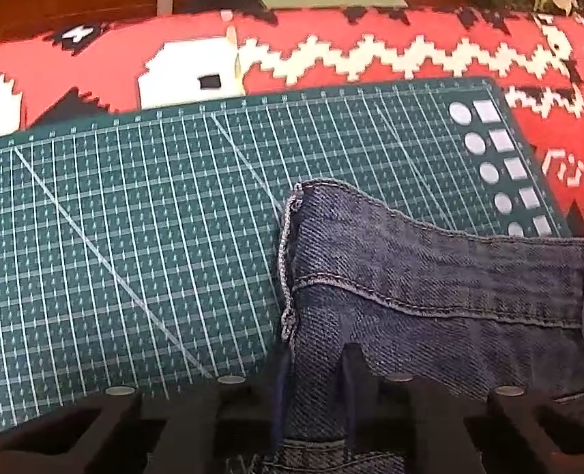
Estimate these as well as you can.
the spot at x=243, y=305 depth from viewpoint = 19.9 cm
the spot at x=320, y=402 camera range = 16.5 cm
farther one between the spot at x=557, y=245 and the spot at x=415, y=391 = the spot at x=557, y=245
the spot at x=424, y=173 depth from viewpoint = 24.1 cm
camera-to-spot at x=201, y=16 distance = 25.6 cm
the spot at x=126, y=187 depth estimate = 20.9 cm
